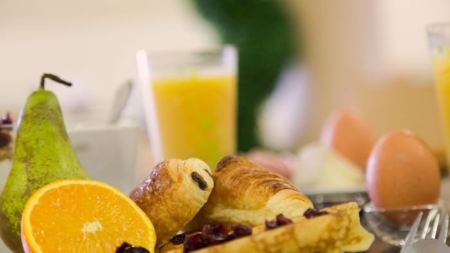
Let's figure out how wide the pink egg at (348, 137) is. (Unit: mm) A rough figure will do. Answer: 49 millimetres
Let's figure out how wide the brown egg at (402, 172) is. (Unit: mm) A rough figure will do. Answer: 49 millimetres
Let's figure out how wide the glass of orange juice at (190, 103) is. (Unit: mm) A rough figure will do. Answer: 79 millimetres
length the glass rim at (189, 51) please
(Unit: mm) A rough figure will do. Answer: 82 millimetres
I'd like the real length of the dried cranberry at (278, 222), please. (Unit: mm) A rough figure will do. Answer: 14 millimetres
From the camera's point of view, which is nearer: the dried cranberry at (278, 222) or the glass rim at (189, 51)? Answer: The dried cranberry
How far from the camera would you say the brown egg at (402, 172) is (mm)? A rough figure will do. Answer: 612 millimetres
